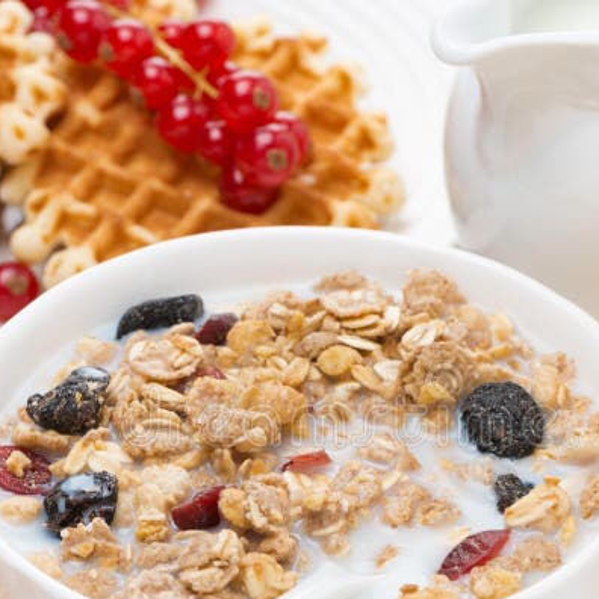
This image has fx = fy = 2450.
Question: How long is the dried cranberry at pixel (474,552) in actual size in inches? Answer in JSON.
Answer: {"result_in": 0.6}

Question: which of the waffle at pixel (176,188) and the raisin at pixel (159,313) does the camera see from farther away
Answer in JSON.
Answer: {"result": "waffle"}

Question: Please determine how far apart the raisin at pixel (159,313) and the waffle at pixel (176,188) are. Report lengths in inches. Answer in JSON.
Answer: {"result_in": 4.9}

Question: What is the maximum extent of the waffle at pixel (176,188) in inches? Answer in JSON.
Answer: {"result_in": 4.1}

